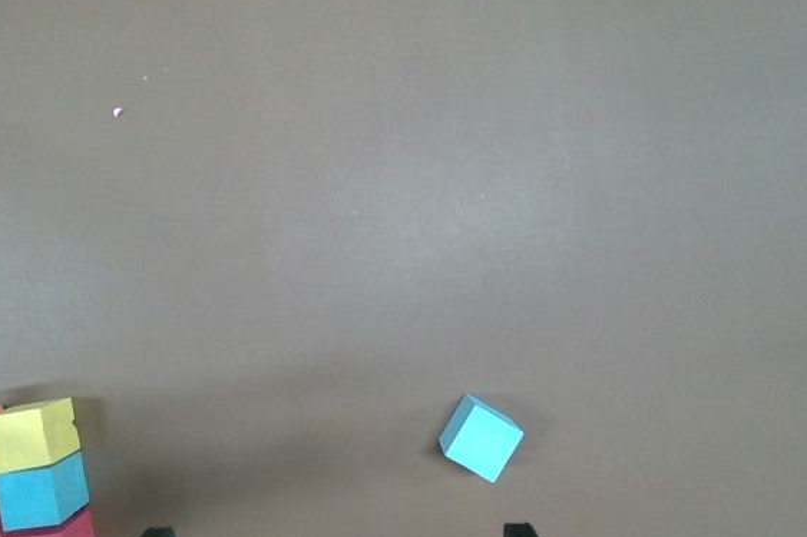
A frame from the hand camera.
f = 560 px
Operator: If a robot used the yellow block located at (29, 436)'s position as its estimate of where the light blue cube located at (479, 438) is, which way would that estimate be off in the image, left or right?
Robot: Left.
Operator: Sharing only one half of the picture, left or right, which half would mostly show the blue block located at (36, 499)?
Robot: Left.
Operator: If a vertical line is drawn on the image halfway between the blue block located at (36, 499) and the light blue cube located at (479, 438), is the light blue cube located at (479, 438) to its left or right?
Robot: Right.
